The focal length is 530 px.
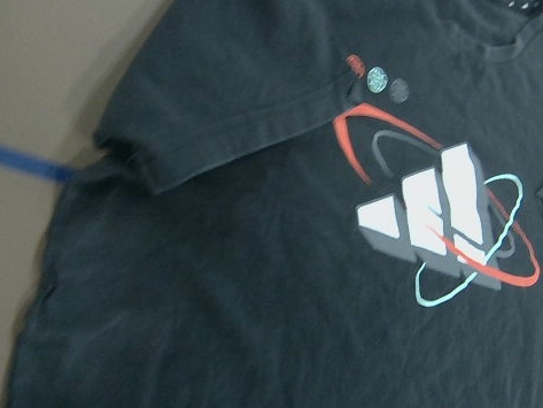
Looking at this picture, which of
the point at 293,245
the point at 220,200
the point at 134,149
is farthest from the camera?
the point at 293,245

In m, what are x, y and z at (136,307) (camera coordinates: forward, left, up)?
(0.291, 0.074, -0.056)

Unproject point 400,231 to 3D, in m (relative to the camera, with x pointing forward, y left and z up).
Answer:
(0.403, -0.097, -0.021)

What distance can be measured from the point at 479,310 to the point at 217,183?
25.4 centimetres

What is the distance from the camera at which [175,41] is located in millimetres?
307

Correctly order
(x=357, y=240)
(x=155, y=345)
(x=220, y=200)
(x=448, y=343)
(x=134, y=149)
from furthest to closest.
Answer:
(x=448, y=343) > (x=357, y=240) > (x=220, y=200) > (x=155, y=345) > (x=134, y=149)

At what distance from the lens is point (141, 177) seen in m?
0.279

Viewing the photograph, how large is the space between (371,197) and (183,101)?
0.531 feet

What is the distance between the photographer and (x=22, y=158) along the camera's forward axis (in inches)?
10.61

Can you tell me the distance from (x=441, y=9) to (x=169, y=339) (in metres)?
0.343

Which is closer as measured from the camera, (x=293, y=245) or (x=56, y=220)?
(x=56, y=220)

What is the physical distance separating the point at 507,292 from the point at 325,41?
10.47 inches

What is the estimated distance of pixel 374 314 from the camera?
380 millimetres

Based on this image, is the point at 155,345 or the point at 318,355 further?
the point at 318,355

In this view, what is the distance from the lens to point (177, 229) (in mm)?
308

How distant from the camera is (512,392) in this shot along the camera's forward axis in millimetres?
448

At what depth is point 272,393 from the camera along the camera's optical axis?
32.9 cm

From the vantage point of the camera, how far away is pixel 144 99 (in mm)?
283

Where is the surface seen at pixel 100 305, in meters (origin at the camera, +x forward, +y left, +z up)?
(0.281, 0.090, -0.053)

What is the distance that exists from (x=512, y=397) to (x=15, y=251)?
401mm

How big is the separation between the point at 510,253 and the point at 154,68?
1.134 ft

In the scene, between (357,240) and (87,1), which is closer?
(87,1)

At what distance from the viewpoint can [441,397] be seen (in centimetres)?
40.4
